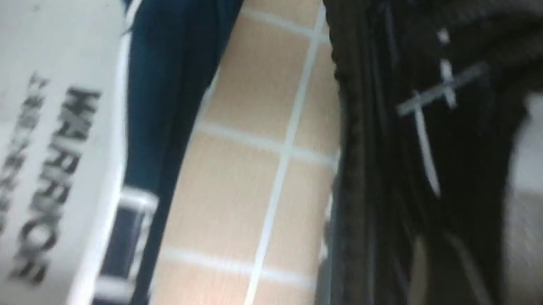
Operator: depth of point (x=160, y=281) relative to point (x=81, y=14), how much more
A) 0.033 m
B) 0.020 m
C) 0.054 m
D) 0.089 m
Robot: A
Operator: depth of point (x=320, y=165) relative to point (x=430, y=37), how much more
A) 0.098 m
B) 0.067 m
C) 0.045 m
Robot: B
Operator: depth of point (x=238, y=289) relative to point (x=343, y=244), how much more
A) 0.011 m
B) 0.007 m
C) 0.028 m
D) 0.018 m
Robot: C
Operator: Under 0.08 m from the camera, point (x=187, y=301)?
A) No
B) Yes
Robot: A
